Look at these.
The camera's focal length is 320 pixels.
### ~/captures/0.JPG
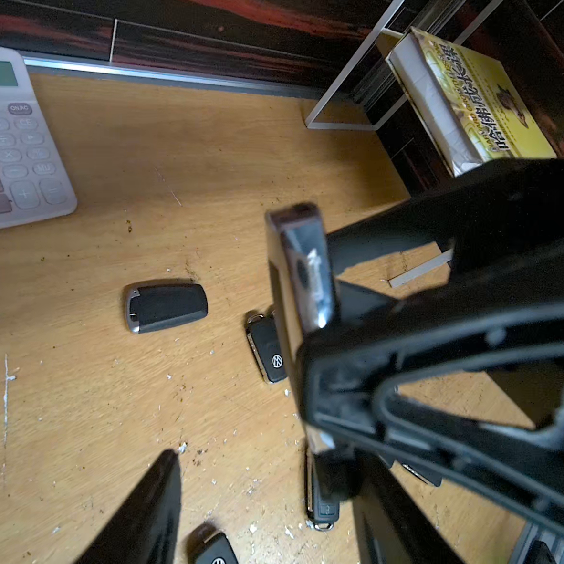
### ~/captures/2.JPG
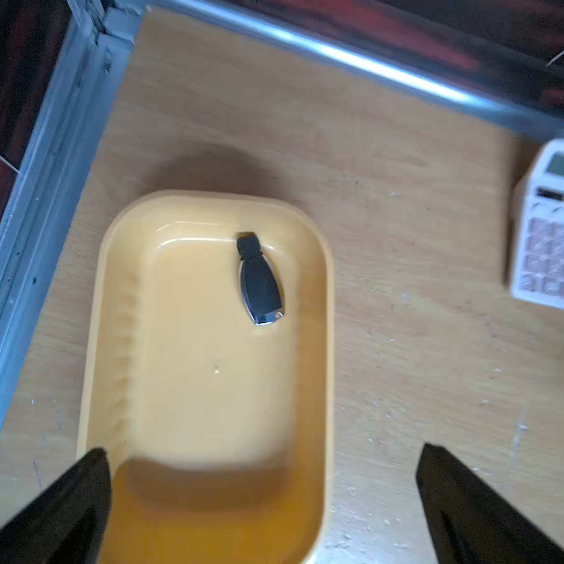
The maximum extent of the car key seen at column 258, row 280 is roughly 7.9 cm.
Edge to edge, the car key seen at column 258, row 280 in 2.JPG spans 3.1 cm.
